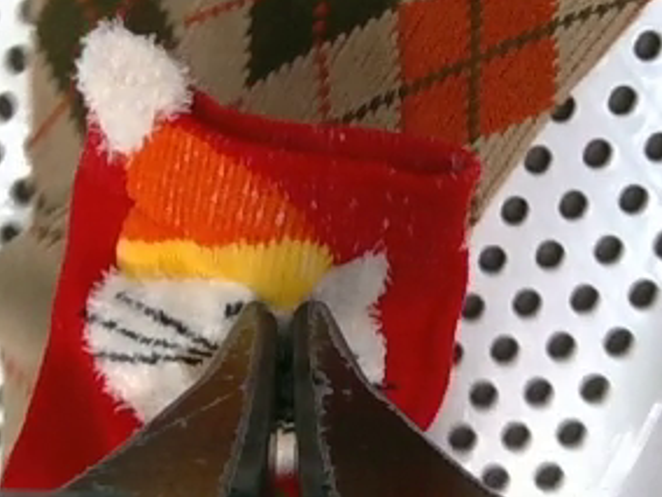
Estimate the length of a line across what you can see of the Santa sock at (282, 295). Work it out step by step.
Physical span: about 6.5 cm
Edges: (67, 256), (452, 327)
Span in pixels = sqrt((452 - 67)^2 + (327 - 256)^2) = 391 px
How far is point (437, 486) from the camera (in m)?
0.078
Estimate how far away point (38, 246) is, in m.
0.211
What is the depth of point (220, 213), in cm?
13.4
